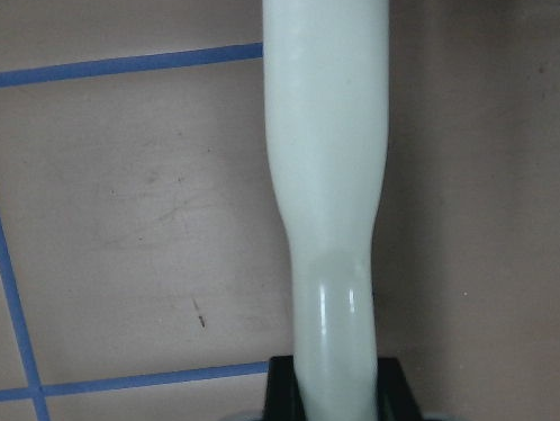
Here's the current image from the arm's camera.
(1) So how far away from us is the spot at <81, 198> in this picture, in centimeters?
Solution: Approx. 38.3 cm
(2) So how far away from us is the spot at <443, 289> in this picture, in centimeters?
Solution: Approx. 39.6 cm
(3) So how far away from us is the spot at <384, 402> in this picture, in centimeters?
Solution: Approx. 13.6 cm
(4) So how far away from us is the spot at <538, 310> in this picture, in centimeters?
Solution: Approx. 39.9 cm
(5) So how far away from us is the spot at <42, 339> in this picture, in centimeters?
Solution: Approx. 41.1 cm
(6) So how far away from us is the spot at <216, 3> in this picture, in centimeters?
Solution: Approx. 34.8 cm
